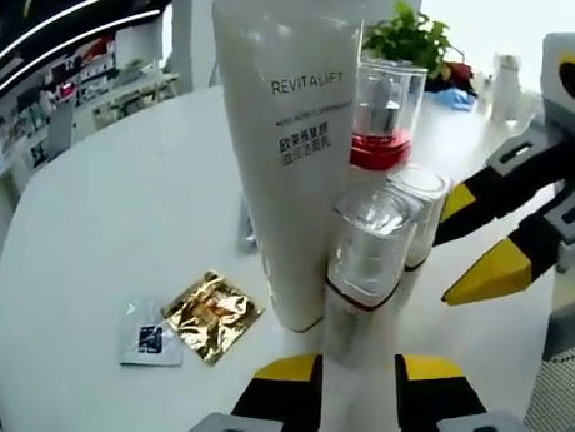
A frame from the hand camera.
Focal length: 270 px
Operator: How much distance separates the camera from the gold foil sachet located at (213, 314) in inches? No need to be exact.
Robot: 8
Operator: Distance between the gold foil sachet located at (213, 314) and the spot at pixel (281, 99) please
Give it in inches. No need to be exact.
Robot: 7
Operator: How far apart are the spot at pixel (180, 341) and the spot at pixel (223, 297) in real space, point to point in inches? No need to be exact.
Robot: 2
Operator: What's the camera depth reading for the spot at pixel (206, 365) in inches? No need to be exact.
Robot: 6
Operator: Estimate the distance between the camera and the spot at pixel (223, 297). Give it in inches. No need to be exact.
Robot: 8
Operator: Given the spot at pixel (411, 46) and the spot at pixel (349, 248), return the one closer to the camera.
Robot: spot at pixel (349, 248)
Operator: The spot at pixel (411, 46) to the spot at pixel (206, 365), how far in inches? No need to be exact.
Robot: 40
